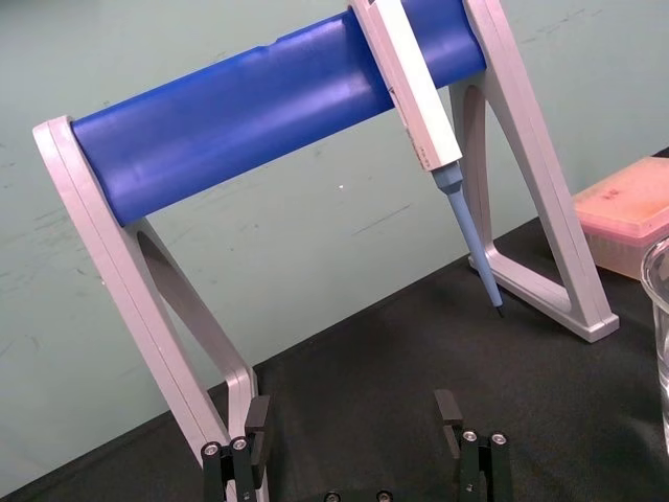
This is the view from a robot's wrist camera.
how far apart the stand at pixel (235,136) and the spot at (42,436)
About 72.9 cm, straight-line.
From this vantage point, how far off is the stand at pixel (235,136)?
Around 26.3 cm.
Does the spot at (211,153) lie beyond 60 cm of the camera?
no
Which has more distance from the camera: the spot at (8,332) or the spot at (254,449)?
The farther one is the spot at (8,332).
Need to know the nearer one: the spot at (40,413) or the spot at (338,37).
That would be the spot at (338,37).
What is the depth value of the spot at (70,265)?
The camera is 60.8 cm from the spot at (70,265).
